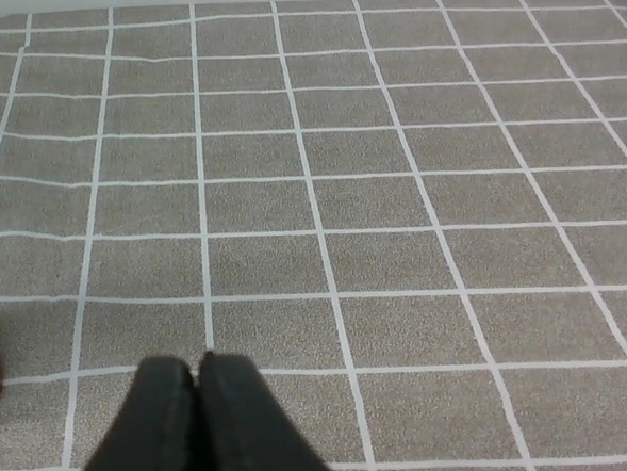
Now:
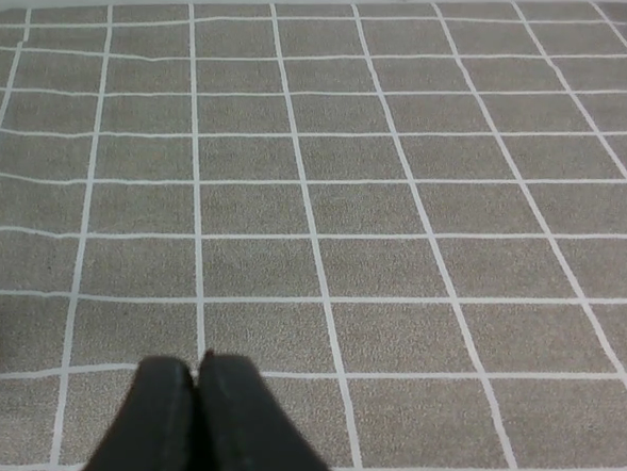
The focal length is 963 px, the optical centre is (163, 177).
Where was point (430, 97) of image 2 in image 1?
[433, 89]
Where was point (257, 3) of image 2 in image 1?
[257, 1]
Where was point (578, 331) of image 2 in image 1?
[588, 319]
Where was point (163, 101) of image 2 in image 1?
[166, 102]
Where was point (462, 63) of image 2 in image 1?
[465, 53]
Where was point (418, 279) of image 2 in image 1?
[426, 272]
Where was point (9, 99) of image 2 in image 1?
[11, 104]
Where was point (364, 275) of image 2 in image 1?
[371, 269]
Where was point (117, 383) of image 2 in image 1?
[125, 385]
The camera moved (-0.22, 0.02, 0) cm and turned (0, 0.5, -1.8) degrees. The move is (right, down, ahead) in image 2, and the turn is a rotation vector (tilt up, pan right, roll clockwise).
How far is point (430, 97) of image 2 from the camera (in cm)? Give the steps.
Match in image 1: (433, 89)
Lens distortion: small
Corrected for the turn = (433, 89) rotated by (0, -0.5, 1.8) degrees = (427, 98)
Disparity in x = 427 − 430 = -3 px, too small to triangulate
Depth by eye ≈ 50.6 cm
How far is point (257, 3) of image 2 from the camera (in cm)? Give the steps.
Match in image 1: (257, 1)
Lens distortion: small
Corrected for the turn = (257, 1) rotated by (0, -0.5, 1.8) degrees = (254, 4)
Disparity in x = 254 − 257 = -3 px, too small to triangulate
Depth by eye ≈ 59.6 cm
